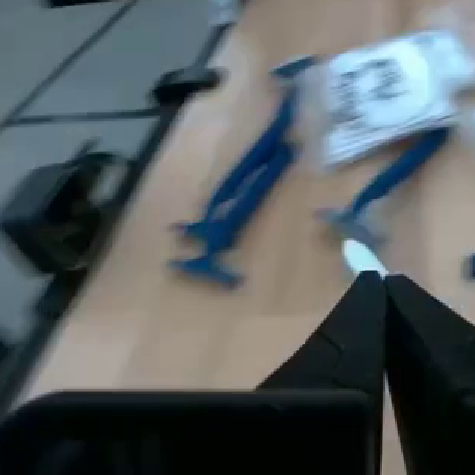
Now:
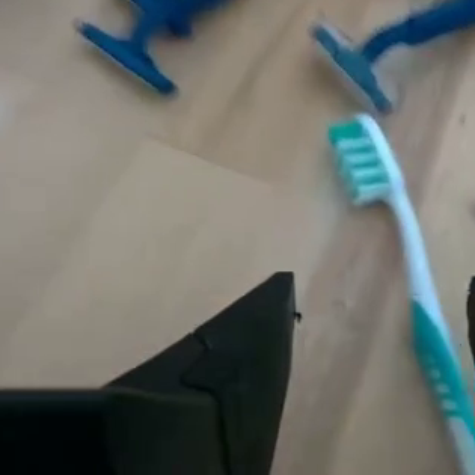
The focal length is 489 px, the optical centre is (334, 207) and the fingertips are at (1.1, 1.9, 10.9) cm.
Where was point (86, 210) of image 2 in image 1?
[214, 373]
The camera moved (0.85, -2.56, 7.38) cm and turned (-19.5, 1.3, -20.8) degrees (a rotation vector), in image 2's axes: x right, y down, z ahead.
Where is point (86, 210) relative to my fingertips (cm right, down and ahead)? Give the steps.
Same point in image 1: (214, 373)
Lens distortion: small
With the camera's turn undone = (214, 373) rotated by (19.5, -1.3, 20.8) degrees = (187, 152)
Disparity in x = 187 - 86 = 101 px
Pixels from centre = 187 - 334 = -147 px
Depth = (focal length × move right - pixels from centre × move ahead) / disparity = (489 × 0.85 - (-147) × 7.38) / 101 = (415.65 - (-1084.86)) / 101 = 1500.51 / 101 = 14.9 cm
Right of the camera = (x - centre x) × depth / focal length = (86 - 334) × 14.9 / 489 = -7.6 cm
Down from the camera = (y - centre y) × depth / focal length = (210 - 207) × 14.9 / 489 = 0.1 cm
Offset = (right, down, depth) - fingertips = (-7.6, 0.1, 14.9) - (1.1, 1.9, 10.9) = (-8.7, -1.8, 4.0) cm
Is that point where the fingertips would close? no
